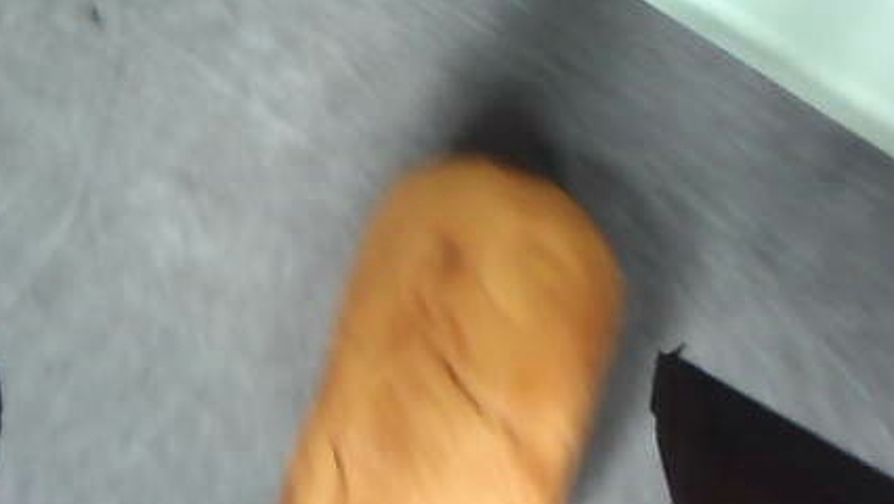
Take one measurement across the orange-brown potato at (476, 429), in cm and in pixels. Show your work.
Real span ≈ 4.4 cm
Opposite edges: (324, 380), (575, 462)
Span in the image = √((575 - 324)² + (462 - 380)²) = 264 px
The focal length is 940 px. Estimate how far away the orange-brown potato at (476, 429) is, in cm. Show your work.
Depth = focal length × real span / span in the image = 940 × 4.4 / 264 = 15.7 cm
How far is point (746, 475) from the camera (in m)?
0.098
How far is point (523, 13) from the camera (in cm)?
19.6
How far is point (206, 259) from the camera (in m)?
0.214
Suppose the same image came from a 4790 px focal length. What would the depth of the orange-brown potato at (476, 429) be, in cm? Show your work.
Depth = focal length × real span / span in the image = 4790 × 4.4 / 264 = 79.8 cm
